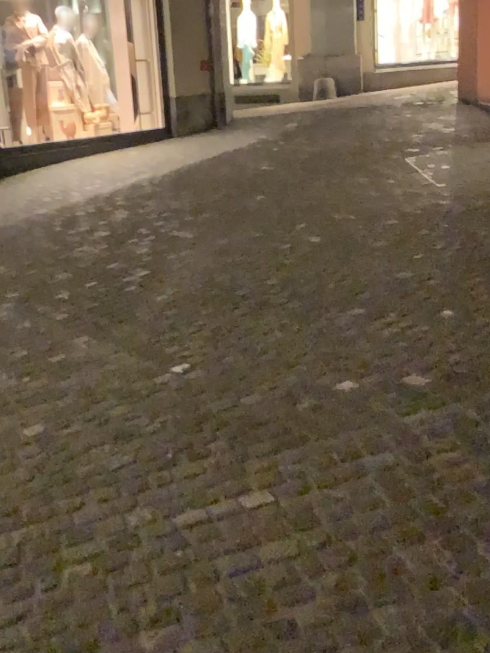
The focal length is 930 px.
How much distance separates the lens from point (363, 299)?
451 centimetres

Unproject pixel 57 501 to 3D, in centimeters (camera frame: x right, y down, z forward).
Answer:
(-61, 57, 306)

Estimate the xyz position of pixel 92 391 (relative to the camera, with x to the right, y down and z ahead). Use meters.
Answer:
(-0.65, 0.28, 3.98)

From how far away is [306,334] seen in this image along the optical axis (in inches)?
165

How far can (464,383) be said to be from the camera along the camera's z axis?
3.48 m

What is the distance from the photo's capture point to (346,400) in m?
3.49

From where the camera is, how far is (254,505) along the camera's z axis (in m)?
2.85

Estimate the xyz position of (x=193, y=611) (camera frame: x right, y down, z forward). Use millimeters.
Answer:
(-131, 705, 2374)

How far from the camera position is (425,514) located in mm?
2663

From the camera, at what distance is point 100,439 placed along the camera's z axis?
349 centimetres

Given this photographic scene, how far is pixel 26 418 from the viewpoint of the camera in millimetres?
3793

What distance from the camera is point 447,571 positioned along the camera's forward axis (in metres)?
2.39
